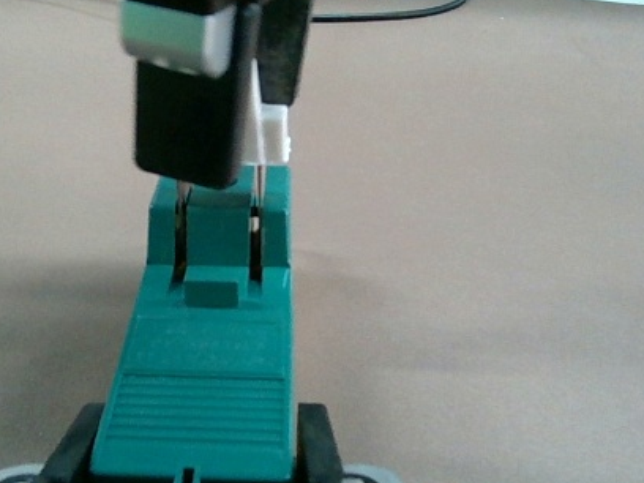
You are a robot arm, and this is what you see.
Input: How far does the camera sit from the switch at (204, 387)? Give it in m. Number only.
Output: 0.141
Input: How far does the camera sit from the point at (43, 482)? Give it in m. Number only.
Output: 0.113
Input: How far does the camera sit from the point at (438, 205)? Give it in m. Number only.
Output: 0.273
Input: How far does the camera sit from the point at (370, 351)? Give it in m. Number only.
Output: 0.198
Input: How far does the camera sit from the point at (160, 188)? Give it in m. Number only.
Output: 0.178
